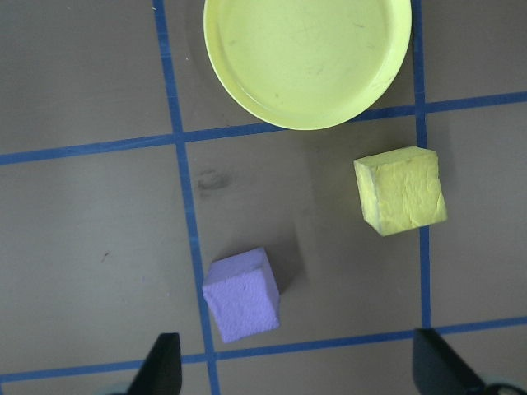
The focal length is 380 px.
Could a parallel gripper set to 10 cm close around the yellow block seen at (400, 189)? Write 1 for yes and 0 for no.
1
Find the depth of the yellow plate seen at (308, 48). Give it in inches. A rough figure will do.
14 in, roughly.
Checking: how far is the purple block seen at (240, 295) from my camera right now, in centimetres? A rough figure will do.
Estimated at 34 cm.
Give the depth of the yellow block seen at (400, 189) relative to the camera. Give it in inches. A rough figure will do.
13 in or so.
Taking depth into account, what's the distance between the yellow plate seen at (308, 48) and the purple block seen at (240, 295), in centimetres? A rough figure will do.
Around 23 cm.
